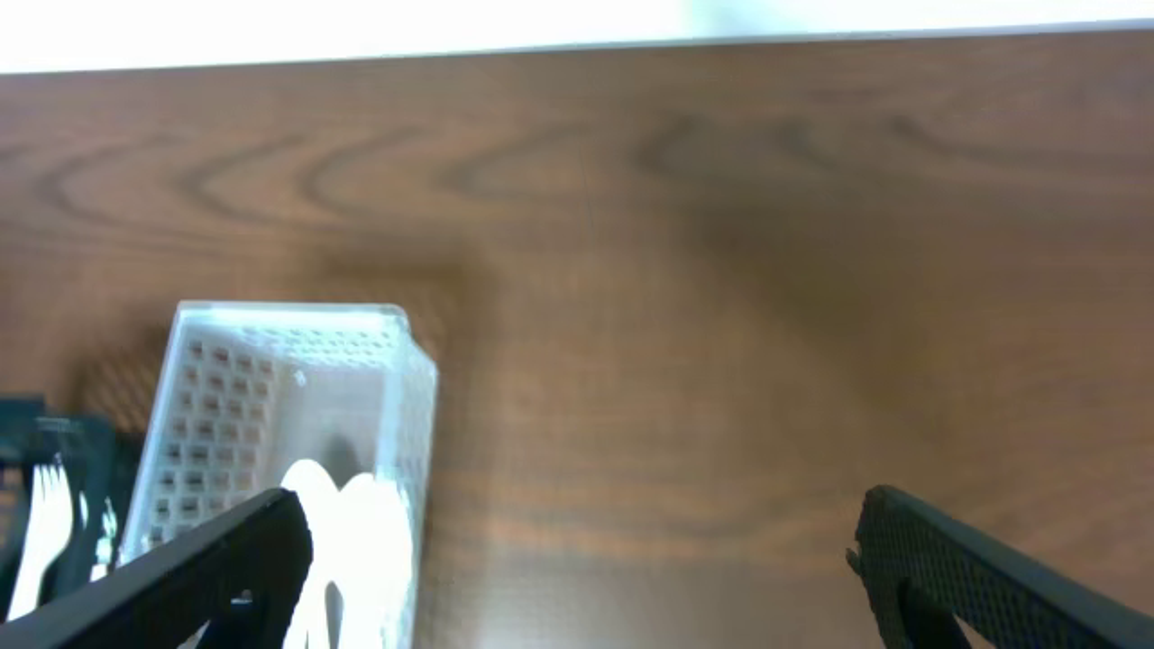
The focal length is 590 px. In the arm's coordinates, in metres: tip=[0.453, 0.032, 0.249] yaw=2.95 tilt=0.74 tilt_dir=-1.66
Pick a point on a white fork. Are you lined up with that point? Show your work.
White fork: pixel (49, 516)
Going straight down, the gripper lands at: (613, 515)
Gap right in the picture ≈ -0.337 m
Gap up in the picture ≈ -0.004 m
Picture right, in the arm's axes = (cos(yaw), sin(yaw)) = (cos(2.95), sin(2.95)) = (-0.982, 0.190)
Picture up, in the arm's axes = (-sin(yaw), cos(yaw)) = (-0.190, -0.982)
Move = gap right · picture right + gap up · picture up = -0.337 · (-0.982, 0.190) + (-0.004) · (-0.190, -0.982) = (0.332, -0.060) m
Goal = tip + move = (0.453, 0.032) + (0.332, -0.060) = (0.785, -0.028) m
Distance to move = √(0.332² + (-0.060)²) = 0.337 m
Lined up (within 0.02 m)? 0.337 ≥ 0.02, so no
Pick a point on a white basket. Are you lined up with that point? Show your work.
White basket: pixel (298, 381)
Going straight down, the gripper lands at: (613, 515)
Gap right in the picture ≈ -0.202 m
Gap up in the picture ≈ 0.080 m
Picture right, in the arm's axes = (cos(yaw), sin(yaw)) = (cos(2.95), sin(2.95)) = (-0.982, 0.190)
Picture up, in the arm's axes = (-sin(yaw), cos(yaw)) = (-0.190, -0.982)
Move = gap right · picture right + gap up · picture up = -0.202 · (-0.982, 0.190) + 0.080 · (-0.190, -0.982) = (0.183, -0.117) m
Goal = tip + move = (0.453, 0.032) + (0.183, -0.117) = (0.636, -0.085) m
Distance to move = √(0.183² + (-0.117)²) = 0.217 m
Lined up (within 0.02 m)? 0.217 ≥ 0.02, so no
